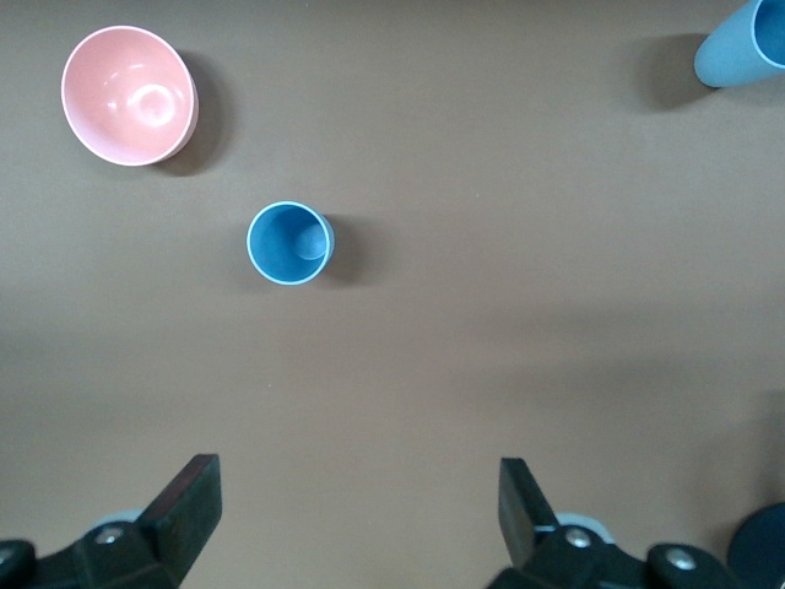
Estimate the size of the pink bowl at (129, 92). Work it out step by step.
True size ≈ 13.2 cm
Edges: (70, 125), (185, 67)
Size in pixels = √((185 − 70)² + (125 − 67)²) = 129 px
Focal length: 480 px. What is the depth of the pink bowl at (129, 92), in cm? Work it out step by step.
Depth = focal length × true size ÷ size in pixels = 480 × 13.2 ÷ 129 = 49.1 cm
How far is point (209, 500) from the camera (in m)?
0.142
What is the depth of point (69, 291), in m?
0.568
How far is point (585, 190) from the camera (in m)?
0.539
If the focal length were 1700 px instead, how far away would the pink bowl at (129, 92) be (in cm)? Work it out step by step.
Depth = focal length × true size ÷ size in pixels = 1700 × 13.2 ÷ 129 = 174.0 cm
